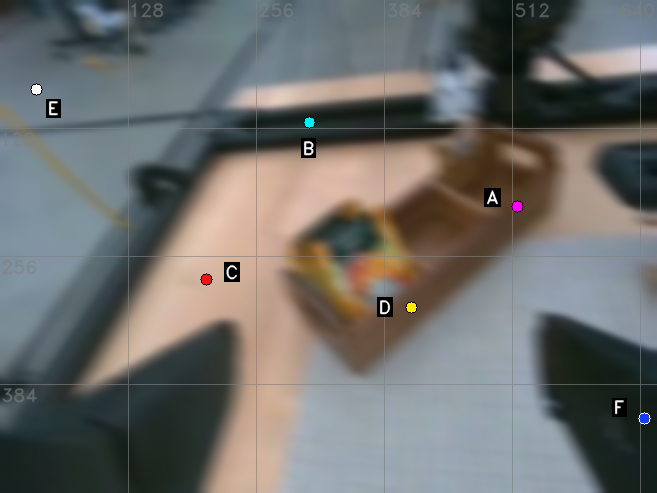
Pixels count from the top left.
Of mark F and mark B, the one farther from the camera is mark B.
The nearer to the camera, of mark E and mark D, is mark D.
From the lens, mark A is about 14 inches away.
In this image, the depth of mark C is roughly 17 inches.
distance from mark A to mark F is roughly 12 inches
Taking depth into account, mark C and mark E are 163 inches apart.
